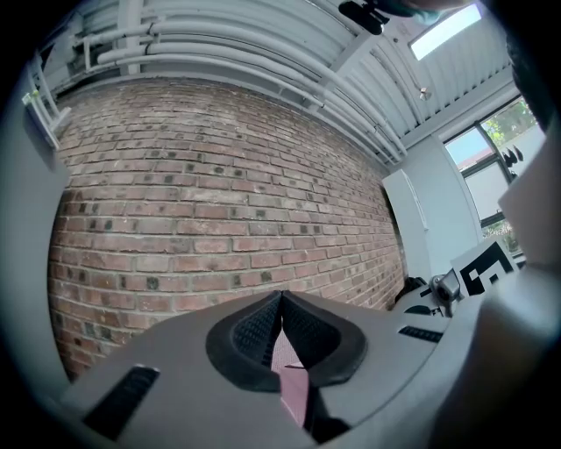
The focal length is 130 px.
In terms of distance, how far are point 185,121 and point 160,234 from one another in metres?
0.569

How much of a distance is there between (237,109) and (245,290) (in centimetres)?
99.2

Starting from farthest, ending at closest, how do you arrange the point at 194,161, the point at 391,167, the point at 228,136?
1. the point at 391,167
2. the point at 228,136
3. the point at 194,161

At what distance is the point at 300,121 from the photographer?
3.048 ft

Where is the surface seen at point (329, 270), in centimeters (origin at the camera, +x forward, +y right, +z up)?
(58.6, 23.4, -21.4)

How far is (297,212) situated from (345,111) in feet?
4.401

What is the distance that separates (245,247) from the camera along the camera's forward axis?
0.445 meters

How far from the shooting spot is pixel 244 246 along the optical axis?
443 mm

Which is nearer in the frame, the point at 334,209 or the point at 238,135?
the point at 238,135

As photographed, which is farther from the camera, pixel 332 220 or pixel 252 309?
pixel 332 220

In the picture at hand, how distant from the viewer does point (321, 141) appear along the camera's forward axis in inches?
37.79

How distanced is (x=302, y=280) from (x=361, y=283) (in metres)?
0.443

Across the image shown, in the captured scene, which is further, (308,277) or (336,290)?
(336,290)

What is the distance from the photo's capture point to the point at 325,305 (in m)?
0.076

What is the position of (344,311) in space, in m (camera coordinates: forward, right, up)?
(0.065, 0.038, -0.051)

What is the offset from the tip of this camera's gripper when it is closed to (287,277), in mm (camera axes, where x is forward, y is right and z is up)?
(372, 20, -145)

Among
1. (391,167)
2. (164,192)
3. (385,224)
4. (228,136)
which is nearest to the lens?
(164,192)

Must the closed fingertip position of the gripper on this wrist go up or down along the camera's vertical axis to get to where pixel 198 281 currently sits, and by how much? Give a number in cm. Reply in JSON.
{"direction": "down", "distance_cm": 11.5}

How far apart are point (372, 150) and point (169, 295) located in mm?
2725

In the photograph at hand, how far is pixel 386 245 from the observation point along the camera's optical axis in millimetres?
969

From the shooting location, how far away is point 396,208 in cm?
112.0

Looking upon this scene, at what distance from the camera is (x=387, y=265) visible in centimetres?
89.0

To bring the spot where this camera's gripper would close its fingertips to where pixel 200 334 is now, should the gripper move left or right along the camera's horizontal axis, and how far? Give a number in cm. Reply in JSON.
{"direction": "left", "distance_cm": 4.4}

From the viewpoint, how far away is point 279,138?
2.346 feet

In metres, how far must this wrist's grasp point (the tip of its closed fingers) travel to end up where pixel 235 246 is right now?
0.357

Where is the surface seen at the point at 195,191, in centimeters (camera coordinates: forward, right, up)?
(41.7, -30.1, 12.1)

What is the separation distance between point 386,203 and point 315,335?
1710 mm
